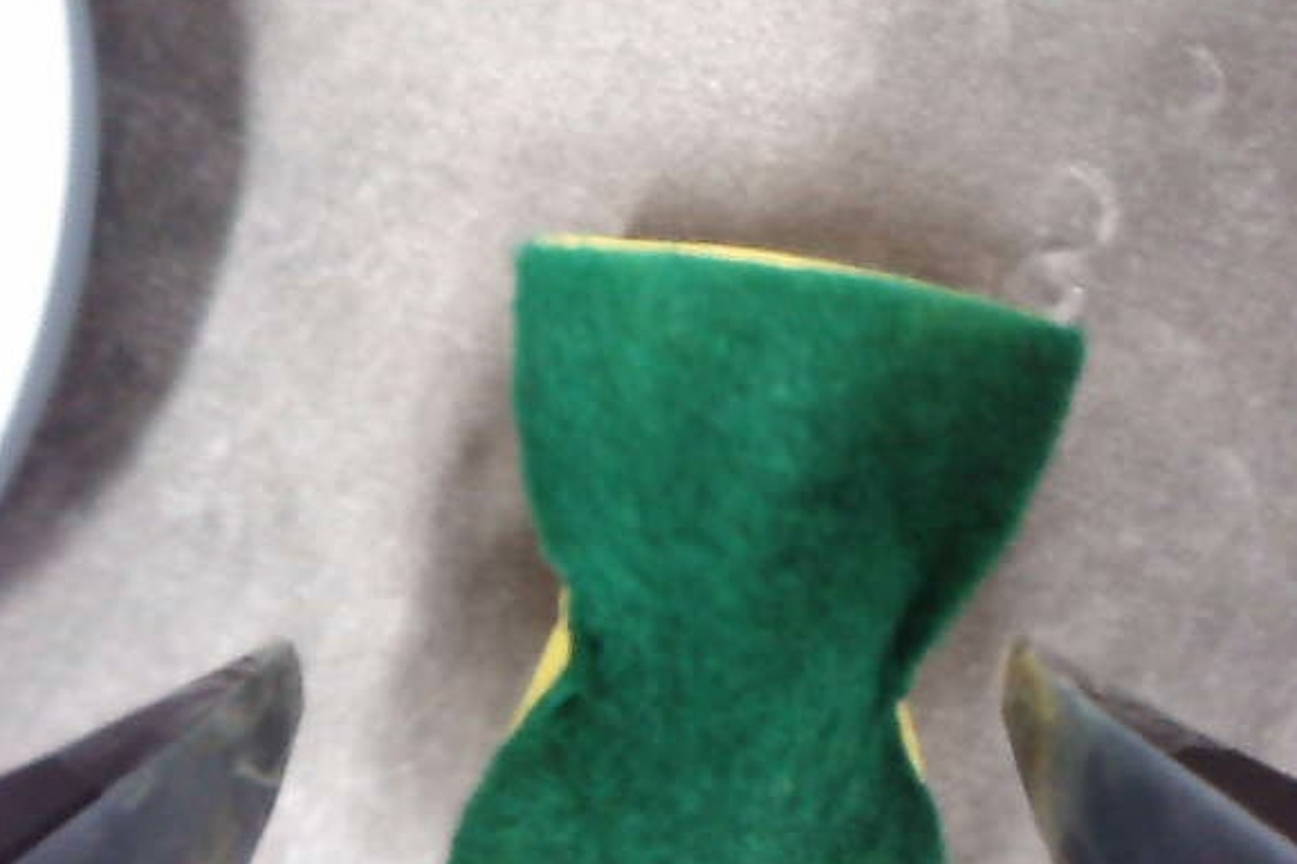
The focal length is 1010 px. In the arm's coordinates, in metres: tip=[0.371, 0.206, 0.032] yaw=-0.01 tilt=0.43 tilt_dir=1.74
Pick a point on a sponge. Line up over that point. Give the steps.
Sponge: pixel (786, 452)
Going straight down, the gripper lands at: (656, 665)
Error right in the picture ~ 0.016 m
Error up in the picture ~ 0.028 m
Picture right, in the arm's axes = (cos(yaw), sin(yaw)) = (cos(-0.01), sin(-0.01)) = (1.000, -0.010)
Picture up, in the arm's axes = (-sin(yaw), cos(yaw)) = (0.010, 1.000)
Move = error right * picture right + error up * picture up = 0.016 * (1.000, -0.010) + 0.028 * (0.010, 1.000) = (0.016, 0.028) m
New position = tip + move = (0.371, 0.206) + (0.016, 0.028) = (0.387, 0.234) m
Distance to move = sqrt(0.016**2 + 0.028**2) = 0.032 m
Lined up already (within 0.02 m)? 0.032 >= 0.02, so no
